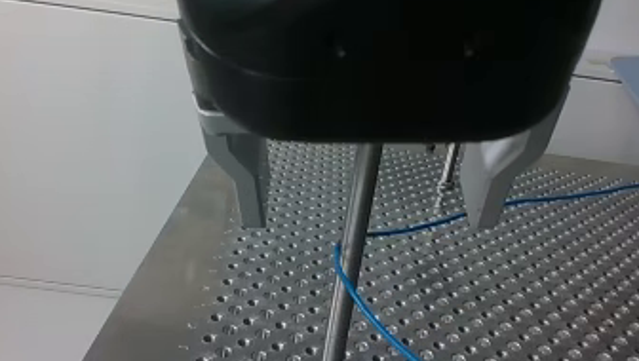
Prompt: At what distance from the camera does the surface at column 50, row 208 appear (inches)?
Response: 52.6 inches

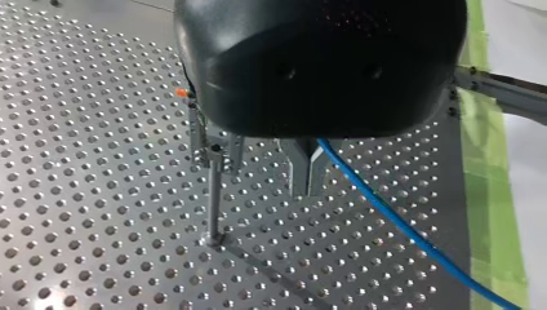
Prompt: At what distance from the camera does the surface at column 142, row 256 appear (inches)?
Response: 12.4 inches

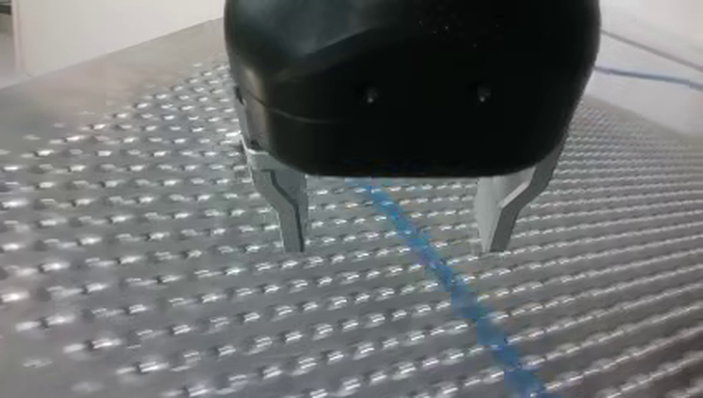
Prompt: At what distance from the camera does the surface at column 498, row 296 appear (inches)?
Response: 11.1 inches

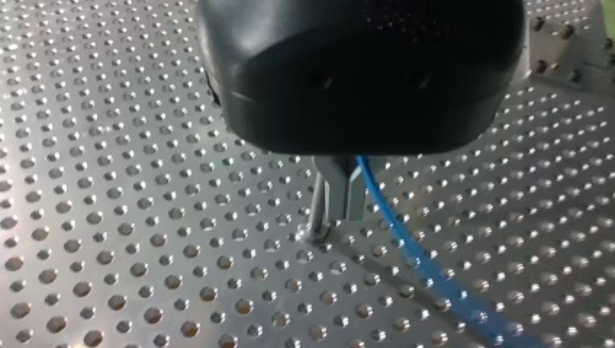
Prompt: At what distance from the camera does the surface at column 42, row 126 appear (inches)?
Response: 11.6 inches

